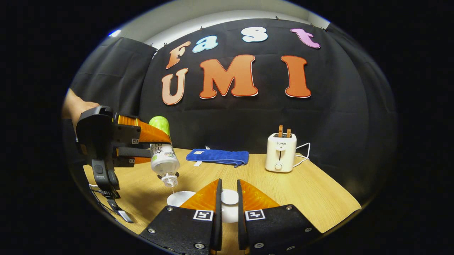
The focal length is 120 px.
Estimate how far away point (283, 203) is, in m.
0.24
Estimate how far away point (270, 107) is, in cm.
56.4
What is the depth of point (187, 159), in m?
0.62
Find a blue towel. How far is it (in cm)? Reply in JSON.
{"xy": [232, 158], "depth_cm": 61.4}
